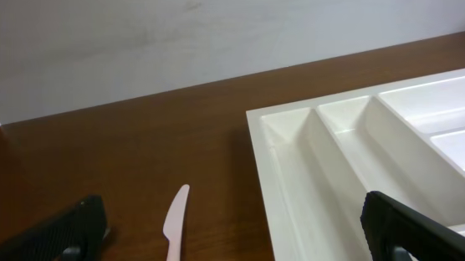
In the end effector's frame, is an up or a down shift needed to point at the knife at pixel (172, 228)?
Down
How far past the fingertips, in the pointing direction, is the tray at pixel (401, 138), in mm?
196mm
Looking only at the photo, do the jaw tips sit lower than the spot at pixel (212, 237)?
No
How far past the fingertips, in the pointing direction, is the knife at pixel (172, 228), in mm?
140mm
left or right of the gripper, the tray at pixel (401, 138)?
Right
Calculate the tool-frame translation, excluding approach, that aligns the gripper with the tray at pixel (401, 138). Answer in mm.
Right 192mm / down 94mm
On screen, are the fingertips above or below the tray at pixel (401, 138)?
Below
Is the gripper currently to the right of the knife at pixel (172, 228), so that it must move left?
Yes
